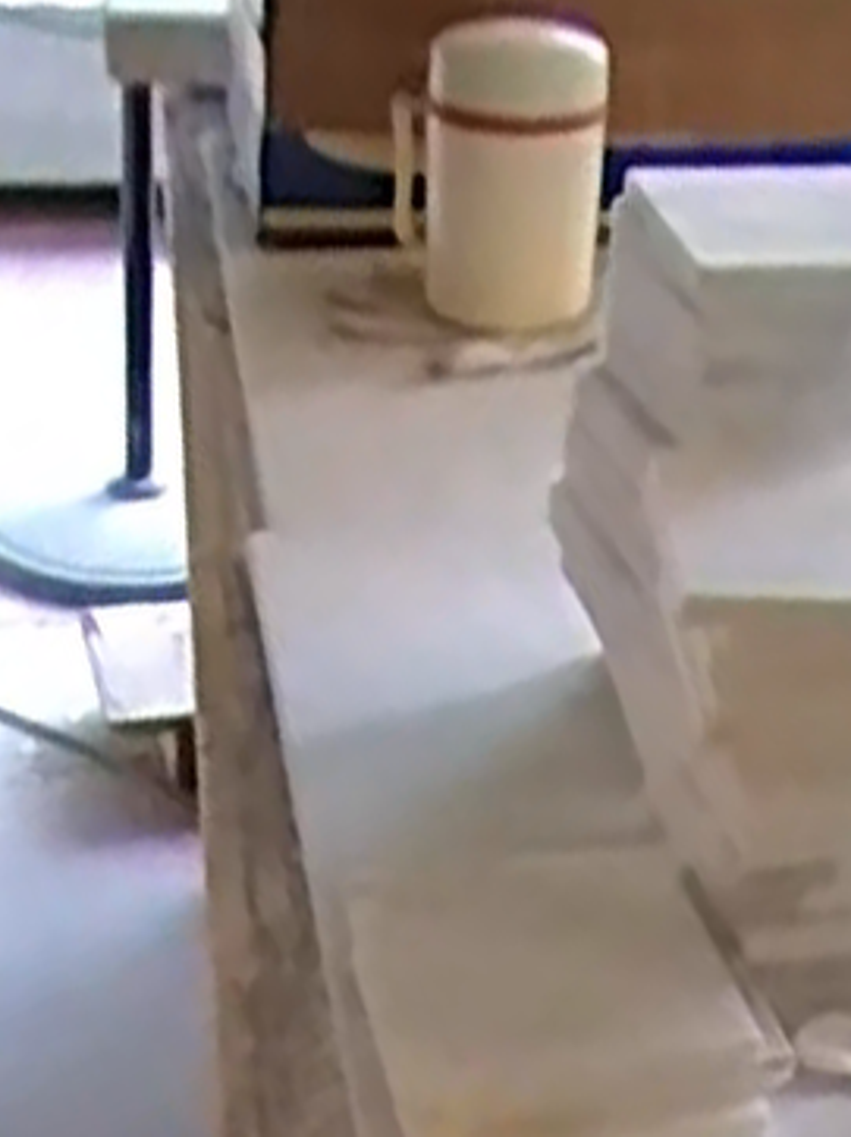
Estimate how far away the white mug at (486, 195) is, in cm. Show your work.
Edges: (500, 16), (500, 334)
True span: about 16.6 cm
Span in the image = 334 - 16 = 318 px
Focal length: about 2280 px
Depth = focal length * true span / span in the image = 2280 * 16.6 / 318 = 119.0 cm
